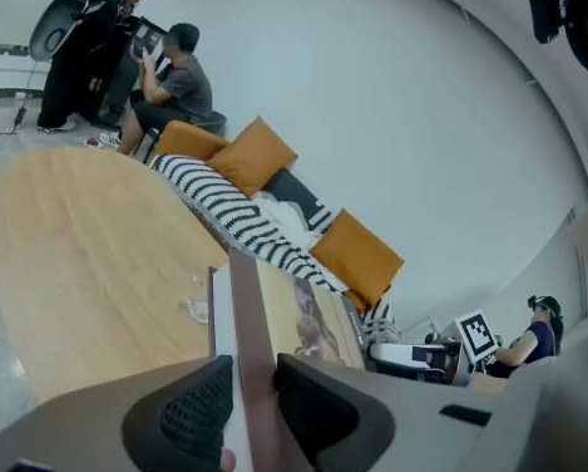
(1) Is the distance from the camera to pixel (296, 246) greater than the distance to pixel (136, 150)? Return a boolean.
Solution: False
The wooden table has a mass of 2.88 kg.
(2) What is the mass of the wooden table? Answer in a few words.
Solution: 2.88 kg
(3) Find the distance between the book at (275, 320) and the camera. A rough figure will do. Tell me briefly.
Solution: Close to 12 centimetres.
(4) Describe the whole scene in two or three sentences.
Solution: A gripper holds a thick book above a light wooden table in a white-walled room. Behind it is a sofa with orange cushions and a black-and-white patterned cover. One person sits at the upper left, and another wearing a headset is at the right edge.
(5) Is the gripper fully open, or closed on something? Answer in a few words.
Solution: Closed on a book
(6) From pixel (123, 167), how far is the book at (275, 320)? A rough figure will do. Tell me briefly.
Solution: Best guess: 67 centimetres.
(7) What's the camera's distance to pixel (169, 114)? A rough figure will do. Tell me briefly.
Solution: I'd say 97 centimetres.
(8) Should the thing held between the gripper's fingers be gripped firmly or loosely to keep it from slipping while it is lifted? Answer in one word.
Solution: Firmly
